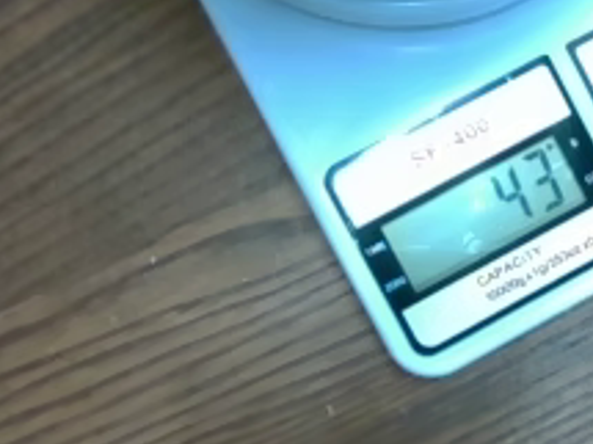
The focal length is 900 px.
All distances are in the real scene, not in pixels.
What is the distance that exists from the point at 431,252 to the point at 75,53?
0.387 feet

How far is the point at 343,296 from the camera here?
253 mm

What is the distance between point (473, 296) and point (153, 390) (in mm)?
93

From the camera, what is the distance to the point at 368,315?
23.5 cm

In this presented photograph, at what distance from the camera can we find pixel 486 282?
23.1cm

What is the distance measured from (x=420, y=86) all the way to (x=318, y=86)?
26mm

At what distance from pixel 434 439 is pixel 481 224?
0.203 ft

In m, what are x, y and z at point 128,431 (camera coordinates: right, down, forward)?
(-0.044, 0.058, 0.259)

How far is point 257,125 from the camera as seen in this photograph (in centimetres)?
26.3

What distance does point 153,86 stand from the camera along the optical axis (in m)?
0.270

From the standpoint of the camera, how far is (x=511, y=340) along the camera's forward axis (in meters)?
0.231

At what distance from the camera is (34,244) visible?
270 millimetres

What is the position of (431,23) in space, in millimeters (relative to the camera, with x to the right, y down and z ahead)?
(35, -51, 230)

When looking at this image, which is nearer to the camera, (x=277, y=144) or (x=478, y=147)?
(x=478, y=147)

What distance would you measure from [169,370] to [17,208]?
62 millimetres

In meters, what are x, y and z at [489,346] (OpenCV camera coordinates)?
(0.051, 0.033, 0.230)

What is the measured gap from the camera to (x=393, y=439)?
24.6cm

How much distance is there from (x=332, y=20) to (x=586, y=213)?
0.083 m

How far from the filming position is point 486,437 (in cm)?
24.1
